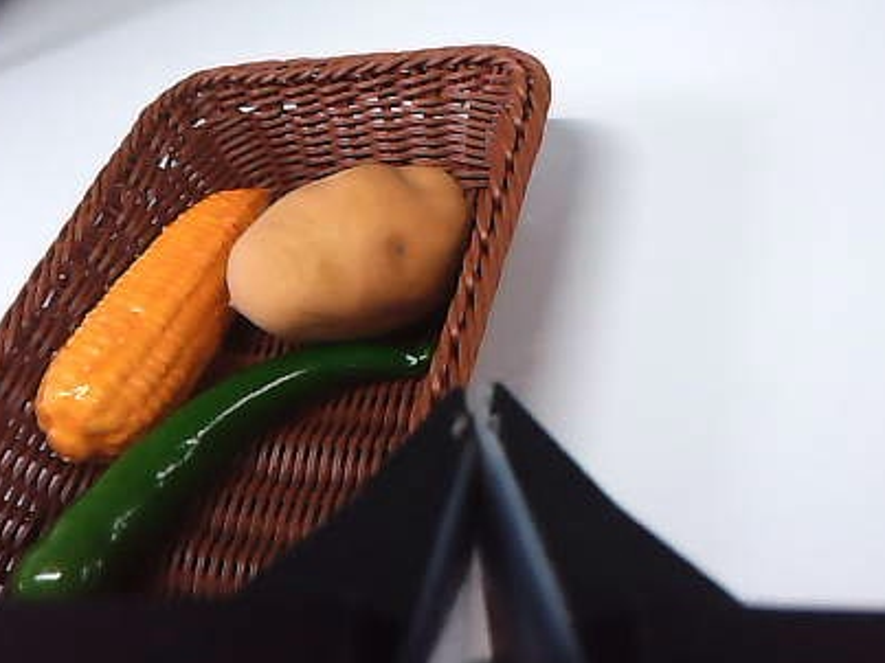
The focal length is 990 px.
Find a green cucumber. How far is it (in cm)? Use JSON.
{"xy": [211, 453], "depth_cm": 34.8}
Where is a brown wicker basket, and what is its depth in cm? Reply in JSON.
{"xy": [1, 466], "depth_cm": 36.2}
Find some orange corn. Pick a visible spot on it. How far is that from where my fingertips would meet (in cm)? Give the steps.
Where the fingertips would meet: at (477, 412), depth ≈ 13.4 cm
Orange corn: at (157, 321), depth ≈ 36.7 cm
Forward = object depth - fingertip depth = 36.7 - 13.4 = 23.3 cm
Right of the fingertips ≈ -11.9 cm
Down from the fingertips ≈ 1.1 cm
Total distance = sqrt(forward^2 + right^2 + down^2) = sqrt(23.3^2 + (-11.9)^2 + 1.1^2) = 26.2 cm
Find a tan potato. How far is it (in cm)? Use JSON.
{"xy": [348, 253], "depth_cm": 34.5}
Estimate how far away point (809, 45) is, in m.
0.474
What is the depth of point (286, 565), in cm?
8.4
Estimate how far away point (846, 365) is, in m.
0.348
